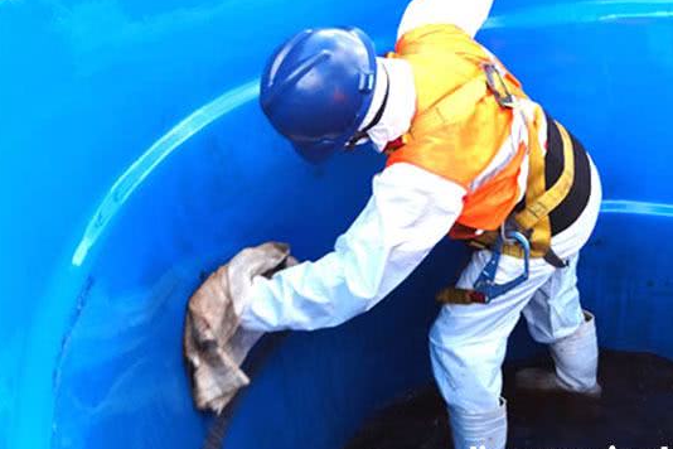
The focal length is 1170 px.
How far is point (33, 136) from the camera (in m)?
2.114
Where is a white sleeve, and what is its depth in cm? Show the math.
Location: (361, 254)
Edges: (252, 329), (454, 183)
Apparent span = sqrt((454 - 252)**2 + (329 - 183)**2) = 249 px
Real span ~ 46.9 cm
Distance from the camera = focal length * real span / apparent span = 1170 * 46.9 / 249 = 220.4 cm
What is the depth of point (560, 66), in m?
2.917
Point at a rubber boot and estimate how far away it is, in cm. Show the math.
Location: (569, 363)
Edges: (537, 390), (595, 339)
Apparent span = sqrt((595 - 537)**2 + (390 - 339)**2) = 77 px
Real span ~ 19.9 cm
Distance from the camera = focal length * real span / apparent span = 1170 * 19.9 / 77 = 302.4 cm
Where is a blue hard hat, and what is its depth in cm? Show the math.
Location: (320, 88)
Edges: (296, 150), (343, 28)
Apparent span = sqrt((343 - 296)**2 + (150 - 28)**2) = 131 px
Real span ~ 23.7 cm
Distance from the camera = focal length * real span / apparent span = 1170 * 23.7 / 131 = 211.7 cm
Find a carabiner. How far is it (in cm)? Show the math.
Location: (493, 264)
Edges: (484, 302), (522, 233)
Apparent span = sqrt((522 - 484)**2 + (302 - 233)**2) = 79 px
Real span ~ 16.9 cm
Distance from the camera = focal length * real span / apparent span = 1170 * 16.9 / 79 = 250.3 cm
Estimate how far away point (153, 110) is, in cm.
234.9
